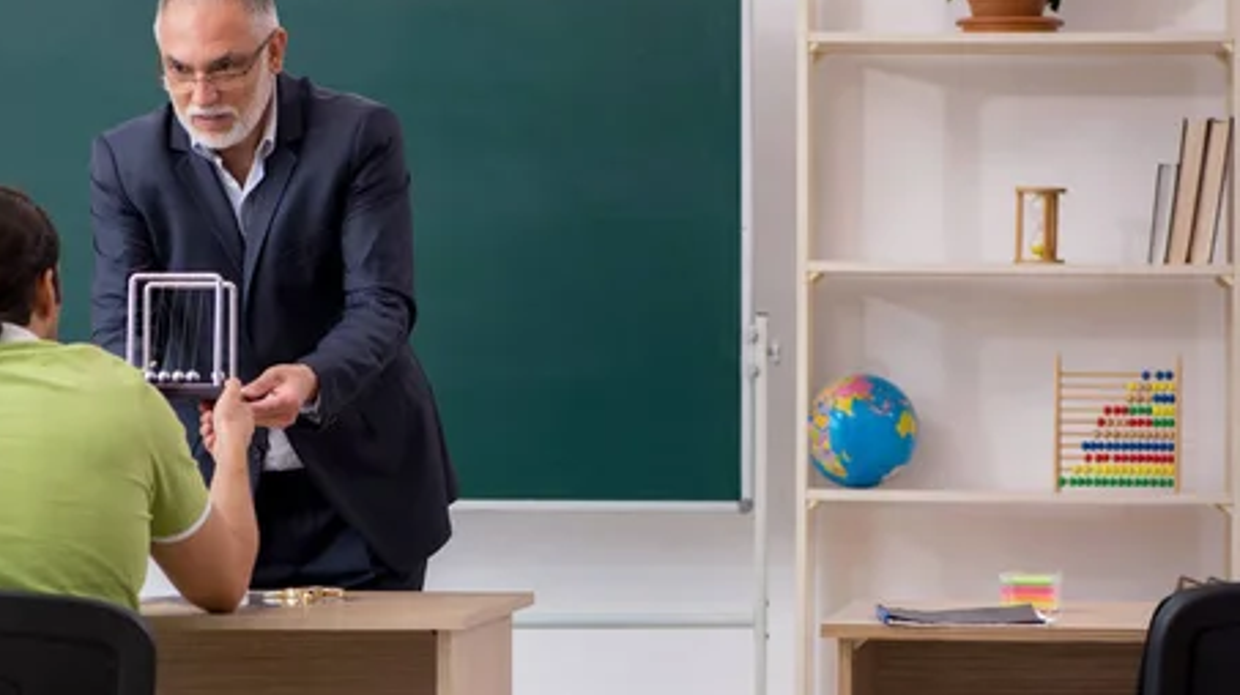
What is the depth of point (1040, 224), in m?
7.523
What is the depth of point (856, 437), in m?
7.547
